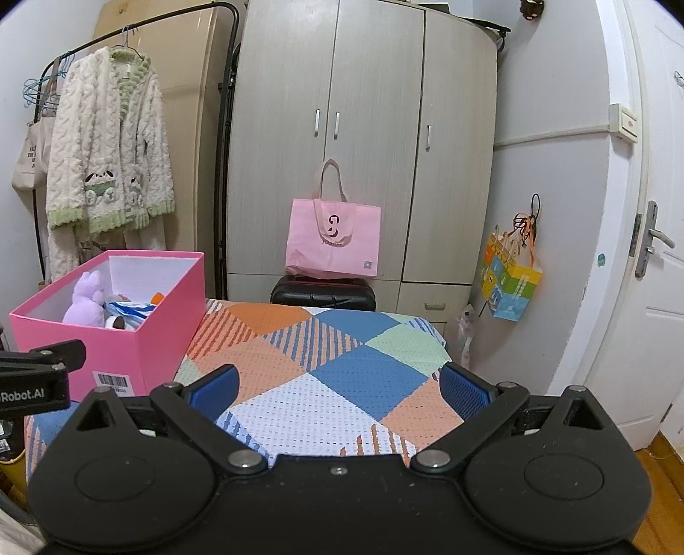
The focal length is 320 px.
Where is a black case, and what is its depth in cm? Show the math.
Pixel: (293, 290)
Edges: (273, 288), (374, 295)
Size in pixels = sqrt((374 - 273)^2 + (295 - 288)^2) = 101 px
Actual size ≈ 34.8 cm
Depth = focal length * actual size / size in pixels = 320 * 34.8 / 101 = 110.3 cm
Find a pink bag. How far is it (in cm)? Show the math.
Pixel: (333, 239)
Edges: (291, 215), (380, 223)
Size in pixels = sqrt((380 - 291)^2 + (223 - 215)^2) = 89 px
Actual size ≈ 31.5 cm
Depth = focal length * actual size / size in pixels = 320 * 31.5 / 89 = 113.3 cm
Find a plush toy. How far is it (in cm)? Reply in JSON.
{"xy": [86, 311], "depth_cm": 30.1}
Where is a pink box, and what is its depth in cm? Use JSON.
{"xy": [145, 357], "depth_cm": 27.7}
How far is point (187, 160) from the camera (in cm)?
113.3
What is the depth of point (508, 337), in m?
1.046
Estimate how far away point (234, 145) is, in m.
1.040
